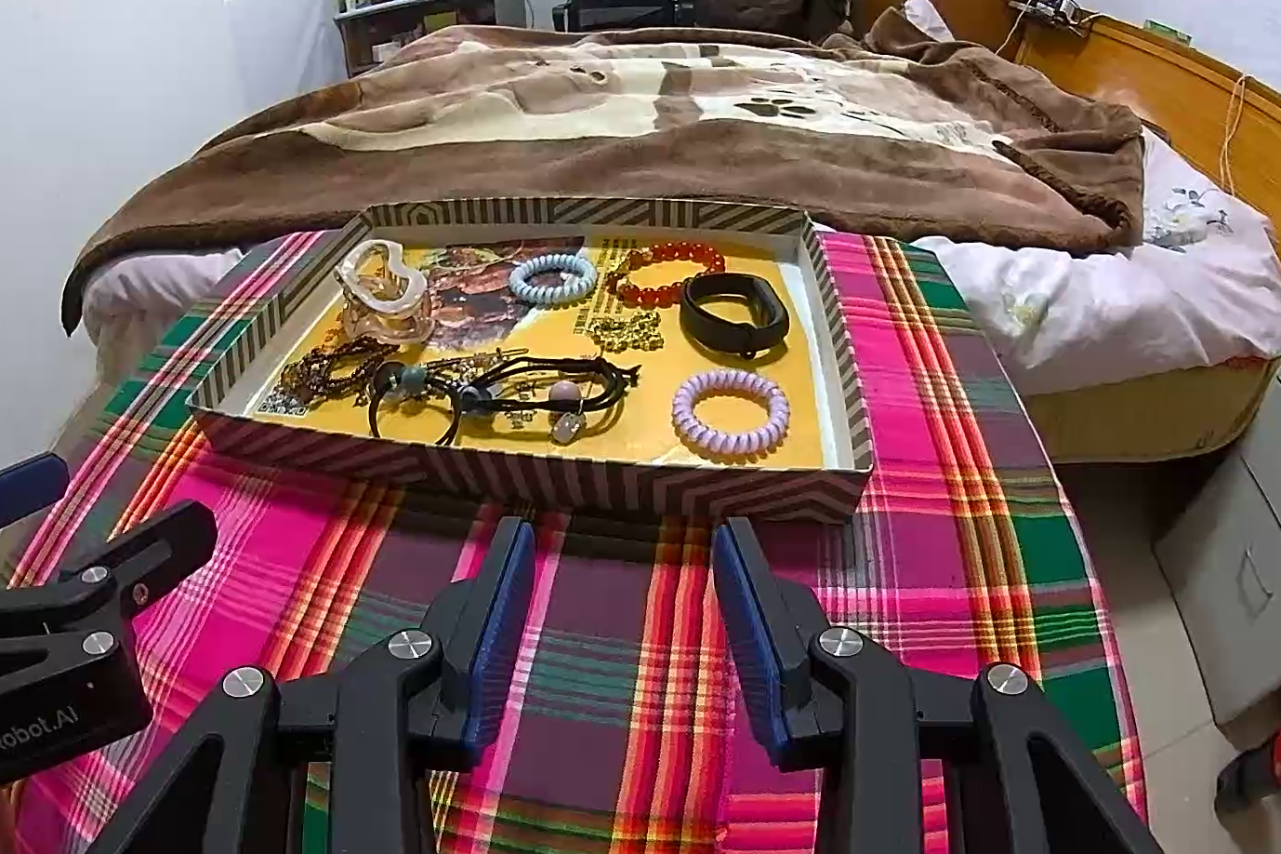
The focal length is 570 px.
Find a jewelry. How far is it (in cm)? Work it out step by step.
Location: (714, 382)
Edge pixels: (672, 412), (788, 412)
Size in pixels = 788 - 672 = 116 px
Physical size ≈ 5.4 cm
Depth = focal length * physical size / size in pixels = 570 * 5.4 / 116 = 26.5 cm
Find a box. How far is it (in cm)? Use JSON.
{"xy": [554, 479], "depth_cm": 21.7}
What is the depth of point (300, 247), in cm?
43.4
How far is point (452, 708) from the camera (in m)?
0.069
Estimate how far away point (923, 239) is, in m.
0.509
